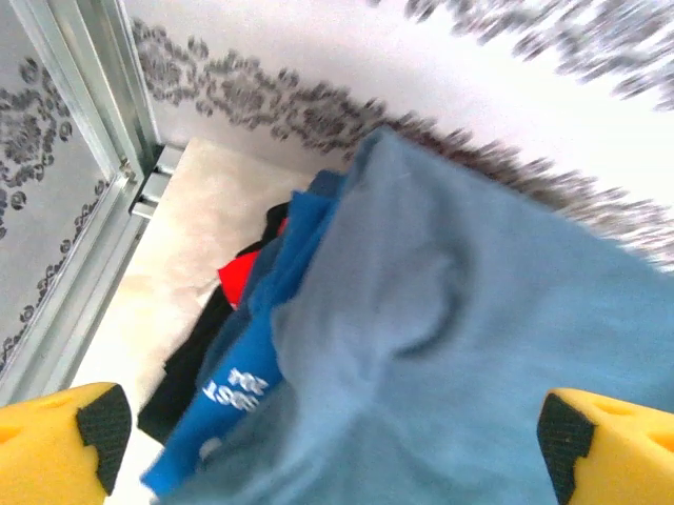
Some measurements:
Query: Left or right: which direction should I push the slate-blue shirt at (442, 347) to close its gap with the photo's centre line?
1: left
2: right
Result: 1
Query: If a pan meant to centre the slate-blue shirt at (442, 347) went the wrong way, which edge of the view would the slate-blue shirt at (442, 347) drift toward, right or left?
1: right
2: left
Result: 1
